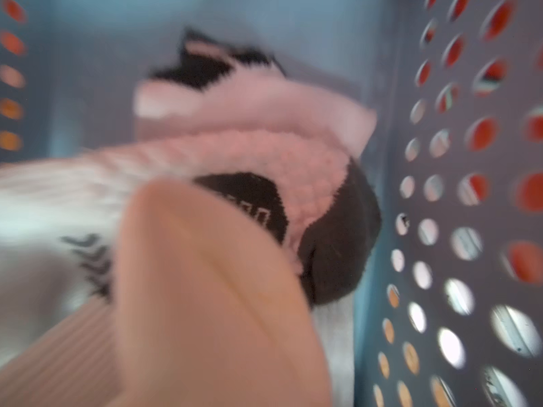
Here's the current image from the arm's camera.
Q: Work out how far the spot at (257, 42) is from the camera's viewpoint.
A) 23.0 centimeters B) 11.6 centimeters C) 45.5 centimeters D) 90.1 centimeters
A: B) 11.6 centimeters
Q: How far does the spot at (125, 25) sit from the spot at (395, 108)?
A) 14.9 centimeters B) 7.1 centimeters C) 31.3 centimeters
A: A) 14.9 centimeters
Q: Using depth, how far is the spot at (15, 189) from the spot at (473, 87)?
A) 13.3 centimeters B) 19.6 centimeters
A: A) 13.3 centimeters
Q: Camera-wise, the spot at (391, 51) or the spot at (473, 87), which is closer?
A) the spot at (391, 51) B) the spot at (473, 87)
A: B) the spot at (473, 87)
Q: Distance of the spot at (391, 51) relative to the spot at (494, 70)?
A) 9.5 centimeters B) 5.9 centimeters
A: B) 5.9 centimeters
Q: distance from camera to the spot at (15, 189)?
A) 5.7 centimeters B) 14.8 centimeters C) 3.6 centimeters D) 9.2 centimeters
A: A) 5.7 centimeters
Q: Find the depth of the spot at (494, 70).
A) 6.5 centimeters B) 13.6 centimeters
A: A) 6.5 centimeters
